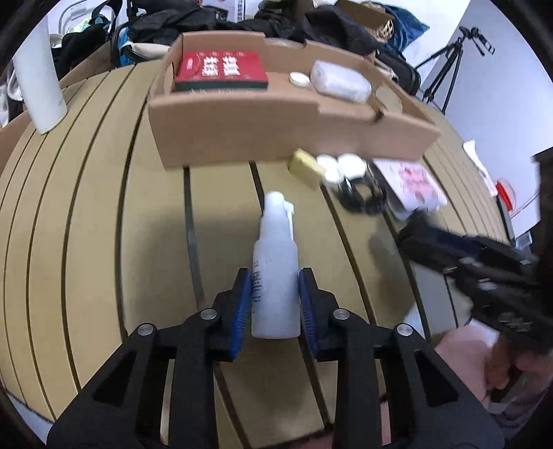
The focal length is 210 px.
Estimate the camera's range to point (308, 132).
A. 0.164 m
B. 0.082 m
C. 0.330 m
A
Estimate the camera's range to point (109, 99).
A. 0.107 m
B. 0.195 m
B
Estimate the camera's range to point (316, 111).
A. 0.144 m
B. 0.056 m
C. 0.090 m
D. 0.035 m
A
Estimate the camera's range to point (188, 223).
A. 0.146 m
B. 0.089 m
A
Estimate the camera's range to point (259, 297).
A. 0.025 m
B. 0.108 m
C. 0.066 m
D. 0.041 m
B
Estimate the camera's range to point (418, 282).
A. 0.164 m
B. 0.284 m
A
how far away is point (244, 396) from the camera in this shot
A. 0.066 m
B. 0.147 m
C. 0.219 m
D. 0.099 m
D
